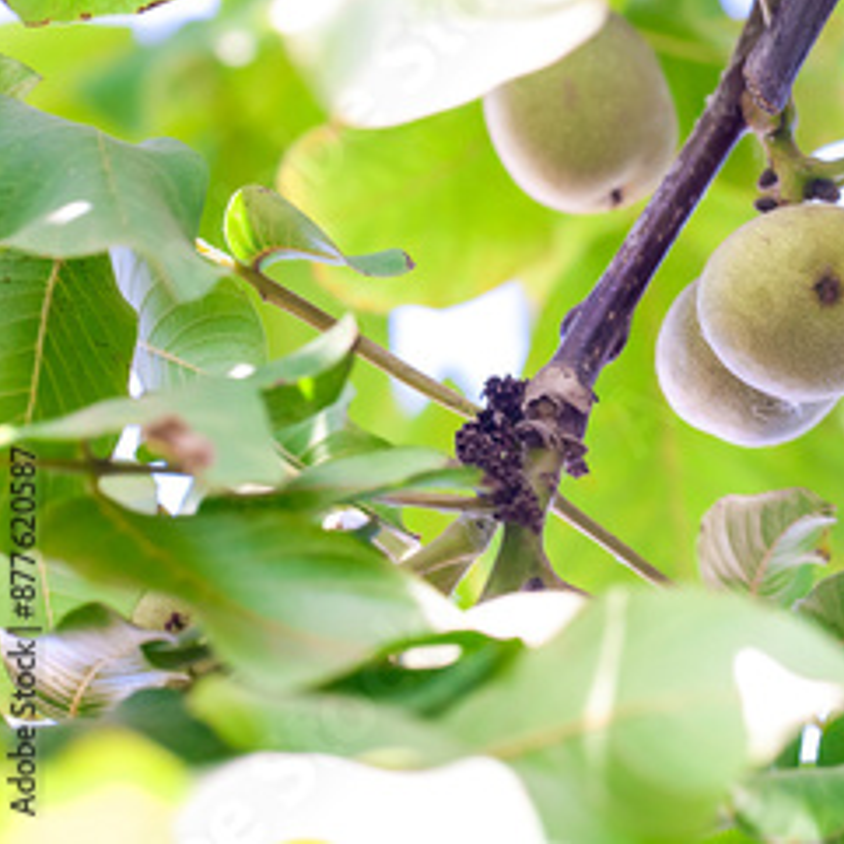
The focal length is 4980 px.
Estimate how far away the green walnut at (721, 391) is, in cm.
92.0
